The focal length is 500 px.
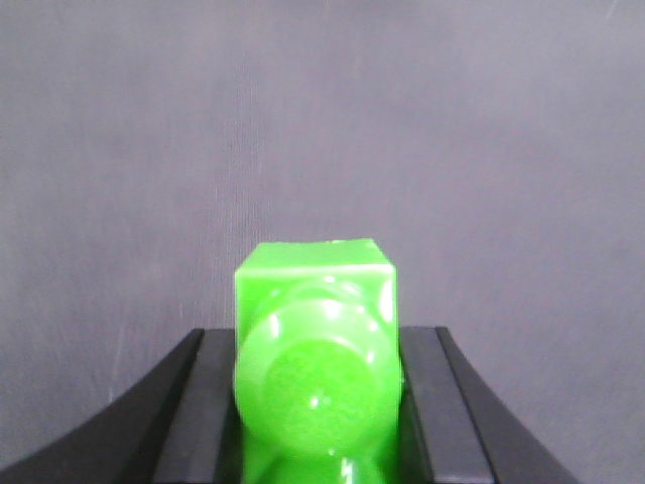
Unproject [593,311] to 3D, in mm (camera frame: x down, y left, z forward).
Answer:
(67, -204, 362)

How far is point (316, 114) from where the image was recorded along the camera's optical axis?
1.557 ft

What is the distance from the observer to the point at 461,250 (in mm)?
389

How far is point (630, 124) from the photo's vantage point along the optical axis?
0.522 meters

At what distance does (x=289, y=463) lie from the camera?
8.9cm

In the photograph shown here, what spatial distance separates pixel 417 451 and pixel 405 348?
2.3 centimetres

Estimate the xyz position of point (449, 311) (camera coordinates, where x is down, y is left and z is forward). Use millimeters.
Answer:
(66, -99, 354)

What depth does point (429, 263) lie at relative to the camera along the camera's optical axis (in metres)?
0.377

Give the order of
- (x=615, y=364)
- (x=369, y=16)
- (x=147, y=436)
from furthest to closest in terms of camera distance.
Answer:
(x=369, y=16) → (x=615, y=364) → (x=147, y=436)

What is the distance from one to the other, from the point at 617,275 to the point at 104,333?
1.228ft

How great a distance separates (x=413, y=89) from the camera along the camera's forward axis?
1.709ft

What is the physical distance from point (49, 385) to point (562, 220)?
40.1cm

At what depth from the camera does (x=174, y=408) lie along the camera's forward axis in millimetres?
87

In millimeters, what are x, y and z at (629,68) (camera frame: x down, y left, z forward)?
(-179, -380, 596)

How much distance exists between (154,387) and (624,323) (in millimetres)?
369

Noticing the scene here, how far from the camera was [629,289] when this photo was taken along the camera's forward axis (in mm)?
375

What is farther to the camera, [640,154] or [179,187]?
[640,154]

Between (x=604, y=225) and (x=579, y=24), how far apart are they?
1.191 ft

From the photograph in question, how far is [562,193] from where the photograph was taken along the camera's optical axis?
44.7 cm

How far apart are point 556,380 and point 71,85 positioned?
0.461 m

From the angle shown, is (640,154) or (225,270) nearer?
(225,270)

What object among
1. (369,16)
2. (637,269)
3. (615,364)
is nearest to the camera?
(615,364)

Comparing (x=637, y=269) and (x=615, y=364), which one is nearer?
(x=615, y=364)
